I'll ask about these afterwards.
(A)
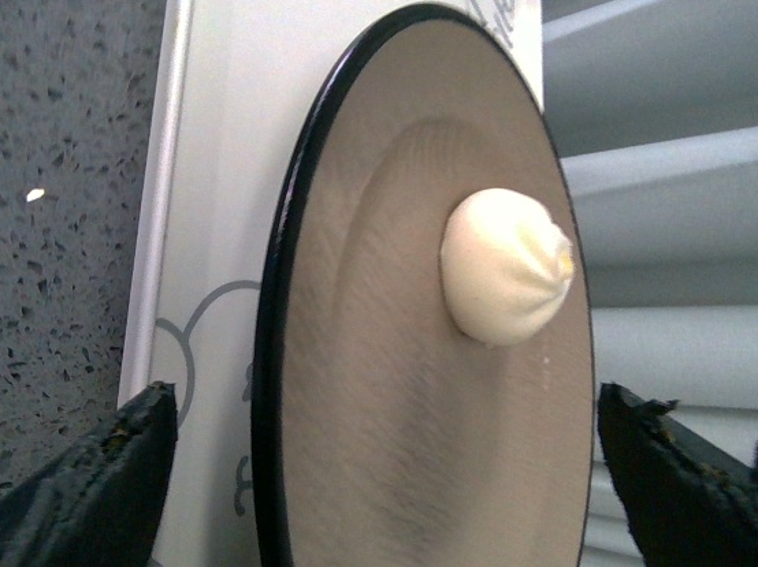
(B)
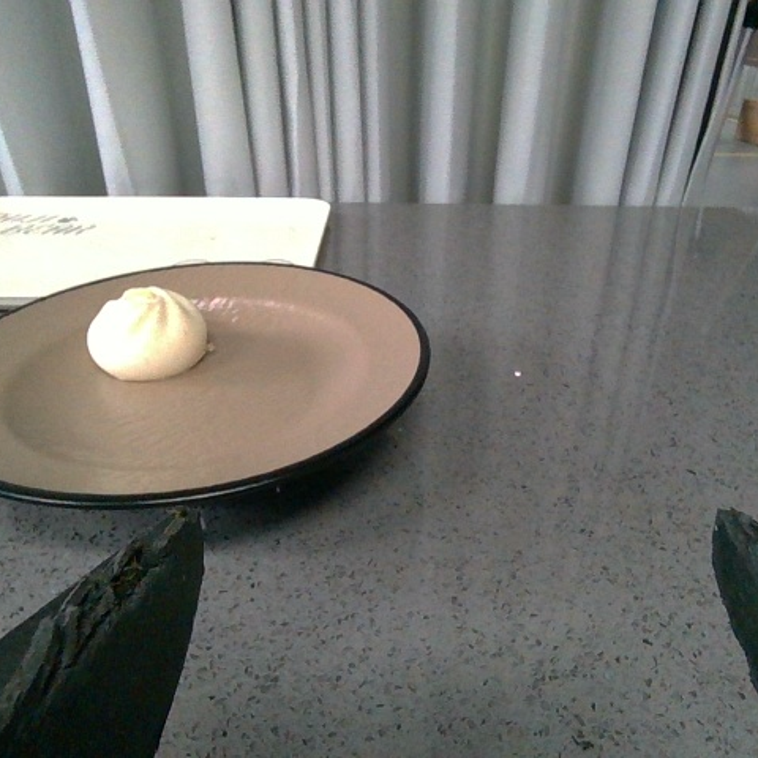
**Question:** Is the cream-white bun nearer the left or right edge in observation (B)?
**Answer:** left

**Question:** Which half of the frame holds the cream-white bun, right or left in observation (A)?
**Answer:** right

